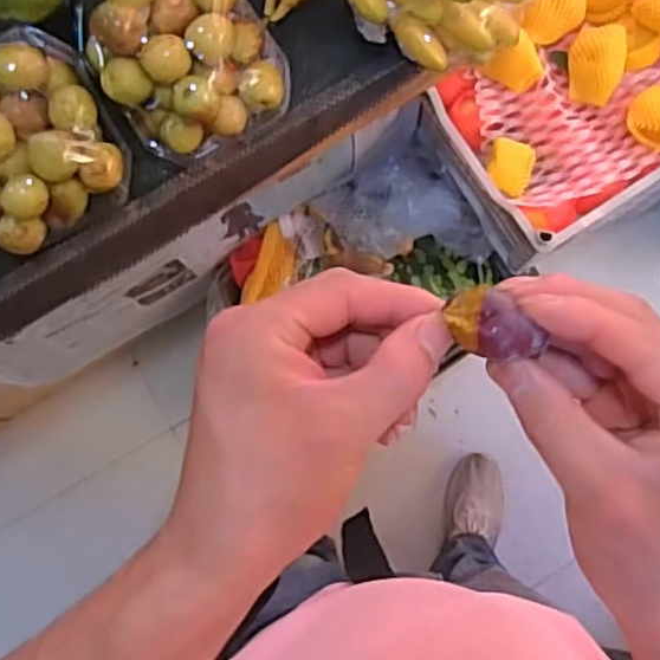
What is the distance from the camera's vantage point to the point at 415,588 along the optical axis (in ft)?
1.576

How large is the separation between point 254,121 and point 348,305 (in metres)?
0.432

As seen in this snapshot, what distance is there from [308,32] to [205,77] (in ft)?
0.453

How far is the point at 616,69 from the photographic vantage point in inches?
41.66

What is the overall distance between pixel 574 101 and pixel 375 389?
0.967 m

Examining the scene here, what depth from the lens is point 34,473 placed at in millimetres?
1765

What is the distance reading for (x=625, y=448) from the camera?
25.8cm

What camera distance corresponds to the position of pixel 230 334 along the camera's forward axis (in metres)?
0.265

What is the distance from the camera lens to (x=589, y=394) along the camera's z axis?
30.4cm

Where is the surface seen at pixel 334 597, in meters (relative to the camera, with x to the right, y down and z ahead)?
(0.005, 0.165, 0.495)

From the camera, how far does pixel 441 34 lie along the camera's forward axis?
634mm

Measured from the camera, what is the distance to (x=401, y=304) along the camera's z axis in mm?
278

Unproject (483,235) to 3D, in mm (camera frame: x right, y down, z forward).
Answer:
(262, -164, 1234)

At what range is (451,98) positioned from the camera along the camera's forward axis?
1.095 metres

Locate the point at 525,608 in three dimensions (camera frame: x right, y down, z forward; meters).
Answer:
(0.125, 0.171, 0.483)
